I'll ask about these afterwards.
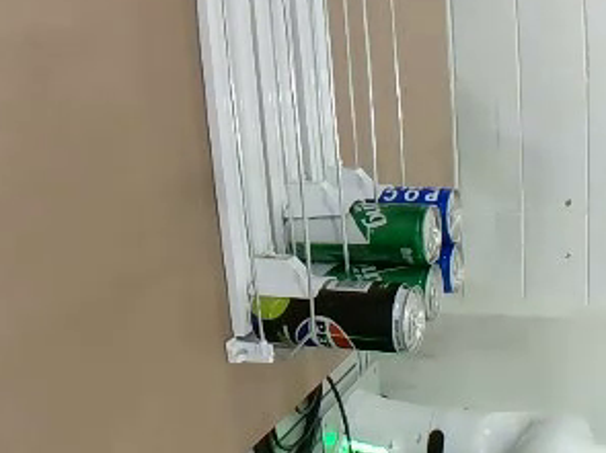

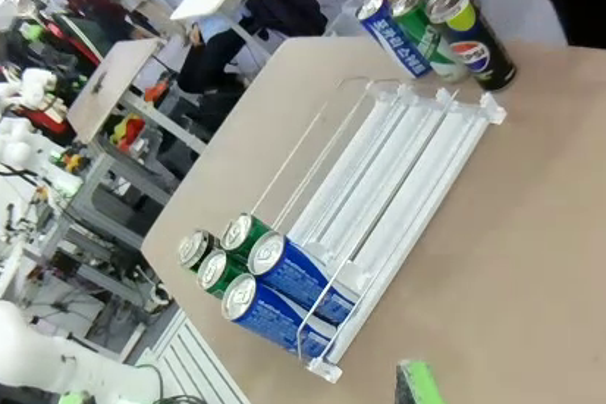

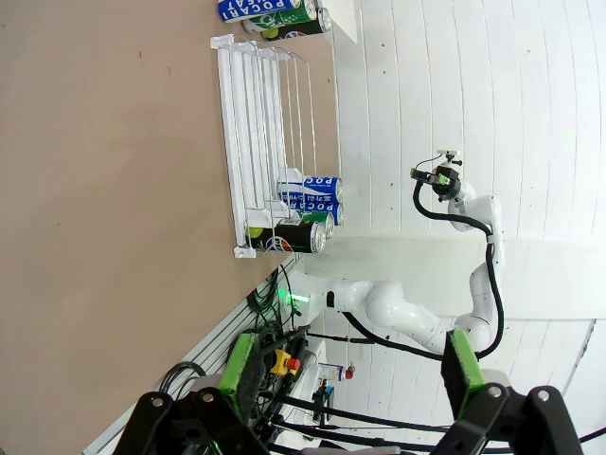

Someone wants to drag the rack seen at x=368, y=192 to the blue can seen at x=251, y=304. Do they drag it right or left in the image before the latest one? Left
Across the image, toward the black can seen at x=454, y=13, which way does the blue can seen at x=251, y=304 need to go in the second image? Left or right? Right
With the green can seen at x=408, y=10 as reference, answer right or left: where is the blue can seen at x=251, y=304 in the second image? Left
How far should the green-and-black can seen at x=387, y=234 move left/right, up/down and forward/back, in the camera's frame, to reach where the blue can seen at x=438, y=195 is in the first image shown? 4.9 centimetres to the right, then 4.2 centimetres up, then 5.6 centimetres forward
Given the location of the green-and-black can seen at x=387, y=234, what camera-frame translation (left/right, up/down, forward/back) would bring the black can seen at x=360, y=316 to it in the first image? 2.2 centimetres to the right, then 6.8 centimetres up, then 5.8 centimetres forward
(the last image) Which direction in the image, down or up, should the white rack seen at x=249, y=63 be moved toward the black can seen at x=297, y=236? Down
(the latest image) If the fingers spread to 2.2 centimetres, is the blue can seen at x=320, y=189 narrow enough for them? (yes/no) No
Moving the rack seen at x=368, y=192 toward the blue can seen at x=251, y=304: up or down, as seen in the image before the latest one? Down
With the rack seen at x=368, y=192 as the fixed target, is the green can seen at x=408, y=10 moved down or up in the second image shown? Down
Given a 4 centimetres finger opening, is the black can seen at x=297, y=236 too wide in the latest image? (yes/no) Yes
